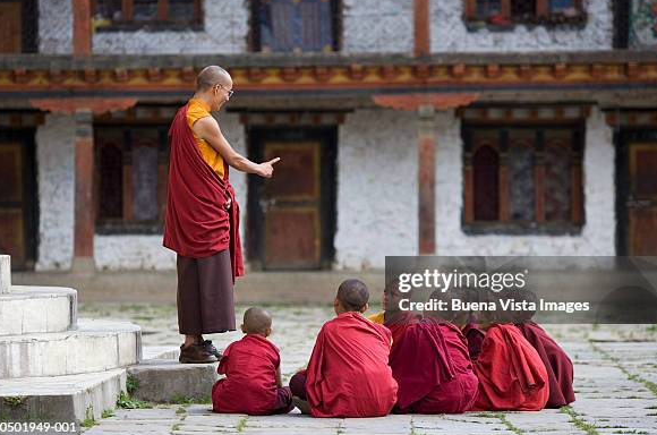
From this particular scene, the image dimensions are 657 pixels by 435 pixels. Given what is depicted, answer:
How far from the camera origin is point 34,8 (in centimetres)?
3977

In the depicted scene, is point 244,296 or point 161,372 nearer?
point 161,372

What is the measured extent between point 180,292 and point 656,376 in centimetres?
488

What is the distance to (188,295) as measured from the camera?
54.0 feet

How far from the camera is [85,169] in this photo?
3734cm

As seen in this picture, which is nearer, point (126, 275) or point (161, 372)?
point (161, 372)

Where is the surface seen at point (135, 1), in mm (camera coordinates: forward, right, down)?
(39679, -2612, -2918)

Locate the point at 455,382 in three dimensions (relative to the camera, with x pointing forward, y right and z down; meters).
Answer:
(15.61, 0.68, 0.88)

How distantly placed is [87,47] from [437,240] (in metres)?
6.01

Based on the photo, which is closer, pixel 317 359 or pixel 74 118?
pixel 317 359

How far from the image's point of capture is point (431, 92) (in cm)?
3638

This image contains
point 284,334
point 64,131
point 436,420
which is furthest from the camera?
point 64,131

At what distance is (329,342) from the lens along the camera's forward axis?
15.4m

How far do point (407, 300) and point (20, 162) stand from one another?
2451cm

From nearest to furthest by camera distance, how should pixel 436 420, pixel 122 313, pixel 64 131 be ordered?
pixel 436 420, pixel 122 313, pixel 64 131

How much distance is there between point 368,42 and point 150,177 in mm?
3528

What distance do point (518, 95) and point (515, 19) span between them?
1.71m

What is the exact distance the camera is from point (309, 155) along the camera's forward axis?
40.0 meters

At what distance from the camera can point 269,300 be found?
38.4 meters

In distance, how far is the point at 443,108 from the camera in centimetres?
3656

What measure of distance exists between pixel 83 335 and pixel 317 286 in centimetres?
2261

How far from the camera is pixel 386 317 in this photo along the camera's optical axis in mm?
16236

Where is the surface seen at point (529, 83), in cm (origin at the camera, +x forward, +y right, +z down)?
(3628, 249, -166)
